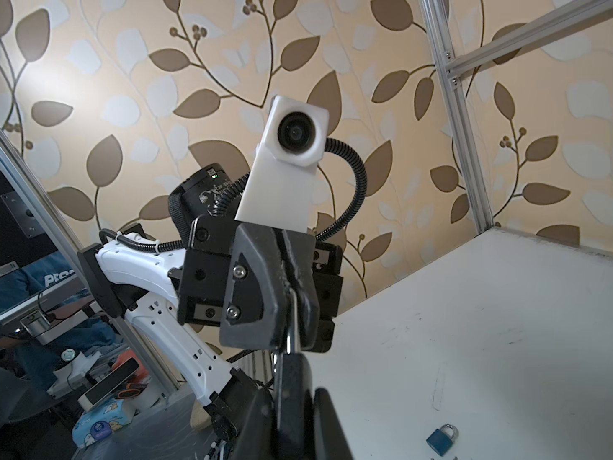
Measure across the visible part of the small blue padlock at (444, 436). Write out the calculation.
True size ~ 4.5 cm
Edge pixels: (433, 449), (454, 426)
Size in pixels = sqrt((454 - 433)**2 + (449 - 426)**2) = 31 px
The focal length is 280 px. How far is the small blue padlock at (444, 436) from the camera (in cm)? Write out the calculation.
Distance = focal length * true size / size in pixels = 280 * 4.5 / 31 = 40.6 cm
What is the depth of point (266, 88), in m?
0.681
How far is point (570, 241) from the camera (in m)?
0.635
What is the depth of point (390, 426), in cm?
45.2
